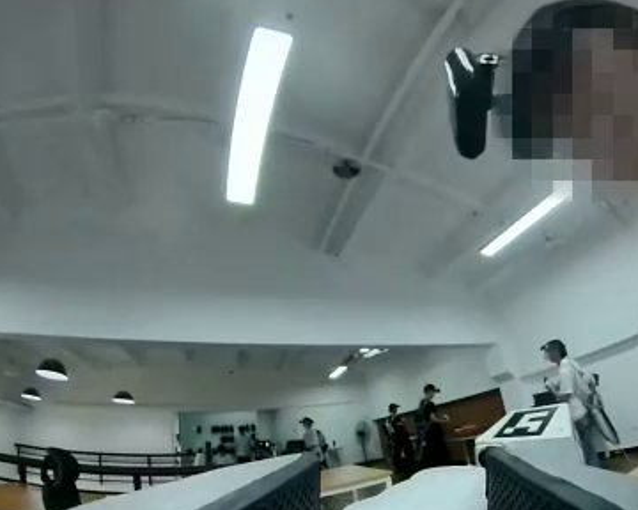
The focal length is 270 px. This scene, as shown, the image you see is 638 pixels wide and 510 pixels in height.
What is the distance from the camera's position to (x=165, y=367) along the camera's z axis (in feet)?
16.674

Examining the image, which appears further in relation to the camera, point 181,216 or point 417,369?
point 417,369

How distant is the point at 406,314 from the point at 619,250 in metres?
3.000

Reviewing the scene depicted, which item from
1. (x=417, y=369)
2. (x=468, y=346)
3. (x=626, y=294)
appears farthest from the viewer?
(x=417, y=369)

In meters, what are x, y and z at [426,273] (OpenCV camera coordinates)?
(1.583, 0.240, 3.806)

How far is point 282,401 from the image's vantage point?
5.028 m

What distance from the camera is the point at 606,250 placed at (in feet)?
7.321

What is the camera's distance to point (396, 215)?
10.336 feet

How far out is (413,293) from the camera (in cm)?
357.1

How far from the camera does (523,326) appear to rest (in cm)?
322.3

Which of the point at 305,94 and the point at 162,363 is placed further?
the point at 162,363

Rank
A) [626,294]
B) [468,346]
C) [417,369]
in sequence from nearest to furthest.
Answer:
[626,294] < [468,346] < [417,369]

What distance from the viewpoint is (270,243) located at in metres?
3.376

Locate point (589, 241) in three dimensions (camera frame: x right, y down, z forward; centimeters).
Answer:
(349.1, -40.8, 248.1)

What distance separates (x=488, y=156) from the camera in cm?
237.7

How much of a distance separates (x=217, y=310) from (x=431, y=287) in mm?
2878

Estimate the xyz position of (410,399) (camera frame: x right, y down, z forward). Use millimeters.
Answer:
(1719, 2855, 4577)

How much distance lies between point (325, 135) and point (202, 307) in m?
1.994

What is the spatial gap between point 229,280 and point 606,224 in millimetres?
4691

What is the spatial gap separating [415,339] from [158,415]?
526.3 centimetres

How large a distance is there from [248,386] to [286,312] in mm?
3253

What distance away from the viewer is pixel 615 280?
205.3 cm

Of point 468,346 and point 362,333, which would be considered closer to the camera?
point 362,333
